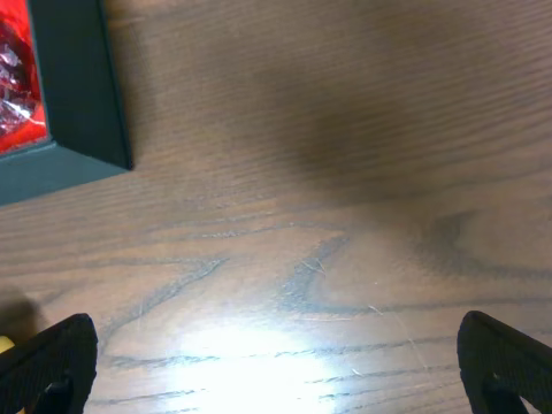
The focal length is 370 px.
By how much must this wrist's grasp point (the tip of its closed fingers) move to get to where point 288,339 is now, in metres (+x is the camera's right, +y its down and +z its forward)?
(0.009, 0.050, 0.142)

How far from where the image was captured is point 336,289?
23.7 cm

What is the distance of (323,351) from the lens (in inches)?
9.22

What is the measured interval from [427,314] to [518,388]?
0.17 m

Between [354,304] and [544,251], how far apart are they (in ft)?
0.39

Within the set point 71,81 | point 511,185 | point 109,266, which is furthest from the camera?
point 109,266

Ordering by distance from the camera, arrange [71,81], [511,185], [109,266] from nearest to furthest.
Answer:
[71,81] → [511,185] → [109,266]

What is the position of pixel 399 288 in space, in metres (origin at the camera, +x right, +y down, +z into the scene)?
(0.077, 0.050, 0.233)

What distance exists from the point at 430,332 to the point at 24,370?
21.8cm

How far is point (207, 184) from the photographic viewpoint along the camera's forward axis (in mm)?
251

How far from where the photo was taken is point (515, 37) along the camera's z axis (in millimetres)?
239

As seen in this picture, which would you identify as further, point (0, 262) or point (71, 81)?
point (0, 262)

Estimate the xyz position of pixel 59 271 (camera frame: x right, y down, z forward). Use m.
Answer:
(-0.150, 0.045, 0.256)

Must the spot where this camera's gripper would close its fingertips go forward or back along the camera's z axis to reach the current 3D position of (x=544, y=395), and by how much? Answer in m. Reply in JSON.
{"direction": "back", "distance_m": 0.030}

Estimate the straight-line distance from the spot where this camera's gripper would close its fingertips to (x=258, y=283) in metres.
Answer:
0.15

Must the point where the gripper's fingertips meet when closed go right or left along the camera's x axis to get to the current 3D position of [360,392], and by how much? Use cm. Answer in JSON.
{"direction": "right", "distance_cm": 5.3}

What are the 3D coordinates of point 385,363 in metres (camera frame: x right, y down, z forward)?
(0.068, 0.097, 0.230)

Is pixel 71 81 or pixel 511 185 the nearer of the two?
pixel 71 81

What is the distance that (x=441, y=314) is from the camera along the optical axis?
0.23 m

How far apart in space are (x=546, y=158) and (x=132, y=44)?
28.6 cm

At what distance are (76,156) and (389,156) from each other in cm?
18.6

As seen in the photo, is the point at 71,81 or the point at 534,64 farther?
the point at 534,64

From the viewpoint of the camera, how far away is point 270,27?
0.26 m

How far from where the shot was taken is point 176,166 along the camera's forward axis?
0.25 meters

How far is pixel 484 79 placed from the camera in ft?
0.78

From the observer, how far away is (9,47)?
0.23 metres

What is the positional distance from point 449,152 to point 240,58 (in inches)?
5.97
